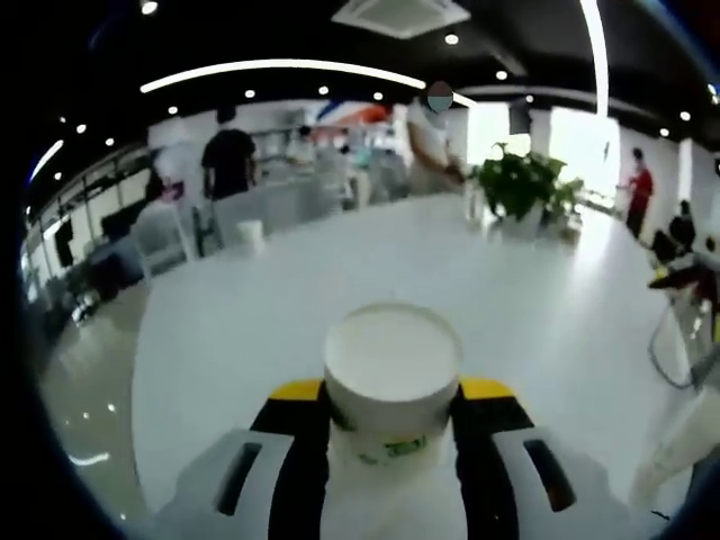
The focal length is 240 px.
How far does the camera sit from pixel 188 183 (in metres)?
1.758

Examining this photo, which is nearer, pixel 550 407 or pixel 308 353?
pixel 550 407

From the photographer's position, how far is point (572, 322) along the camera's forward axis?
12.20 inches

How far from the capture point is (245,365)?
0.269 m

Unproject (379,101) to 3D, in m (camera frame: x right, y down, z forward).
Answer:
(-0.101, -4.098, 4.511)

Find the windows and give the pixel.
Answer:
[586, 146]

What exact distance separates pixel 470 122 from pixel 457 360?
6.199m

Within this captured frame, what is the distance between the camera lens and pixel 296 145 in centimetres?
354.9

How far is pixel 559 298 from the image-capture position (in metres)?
0.372

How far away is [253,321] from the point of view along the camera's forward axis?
35.3 centimetres

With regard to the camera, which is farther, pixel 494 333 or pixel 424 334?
pixel 494 333

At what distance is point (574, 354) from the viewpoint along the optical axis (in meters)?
0.251

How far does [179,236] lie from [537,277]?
186.5cm

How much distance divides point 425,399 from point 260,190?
2.885 ft

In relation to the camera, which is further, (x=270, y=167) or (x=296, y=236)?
(x=270, y=167)

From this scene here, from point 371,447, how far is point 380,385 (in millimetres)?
37

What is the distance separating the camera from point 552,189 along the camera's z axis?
574 millimetres

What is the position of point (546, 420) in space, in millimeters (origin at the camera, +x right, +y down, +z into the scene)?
(176, 155, 181)
